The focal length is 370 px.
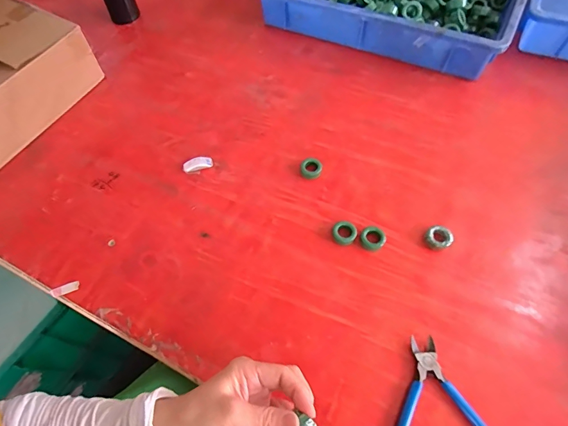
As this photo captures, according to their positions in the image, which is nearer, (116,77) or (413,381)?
(413,381)

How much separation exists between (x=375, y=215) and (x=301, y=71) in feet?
1.03

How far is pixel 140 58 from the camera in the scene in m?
0.70

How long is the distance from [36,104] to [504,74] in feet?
2.74

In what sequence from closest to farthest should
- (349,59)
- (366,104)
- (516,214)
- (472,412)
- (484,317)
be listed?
1. (472,412)
2. (484,317)
3. (516,214)
4. (366,104)
5. (349,59)

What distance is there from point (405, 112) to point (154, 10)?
0.56m

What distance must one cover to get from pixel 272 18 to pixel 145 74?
26.5cm

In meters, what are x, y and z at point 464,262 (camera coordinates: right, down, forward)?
(0.224, 0.061, 0.488)

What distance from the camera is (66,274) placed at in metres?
0.48

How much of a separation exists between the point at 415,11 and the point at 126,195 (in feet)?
1.81

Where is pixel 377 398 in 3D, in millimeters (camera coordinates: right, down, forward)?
(100, 201, 414)

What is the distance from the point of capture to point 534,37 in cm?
65.2

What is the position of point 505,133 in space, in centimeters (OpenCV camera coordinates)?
(33.2, -12.0, 59.5)

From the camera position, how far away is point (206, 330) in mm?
444

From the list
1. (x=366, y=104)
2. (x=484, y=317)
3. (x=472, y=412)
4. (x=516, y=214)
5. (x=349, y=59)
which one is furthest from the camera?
(x=349, y=59)

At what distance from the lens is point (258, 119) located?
610mm

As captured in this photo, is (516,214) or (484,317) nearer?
(484,317)

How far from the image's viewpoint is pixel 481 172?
1.822ft

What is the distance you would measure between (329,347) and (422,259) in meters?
0.17

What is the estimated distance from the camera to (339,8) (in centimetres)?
63.1

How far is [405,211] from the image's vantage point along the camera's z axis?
528 mm

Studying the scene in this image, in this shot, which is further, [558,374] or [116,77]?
[116,77]

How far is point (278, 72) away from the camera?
680 mm
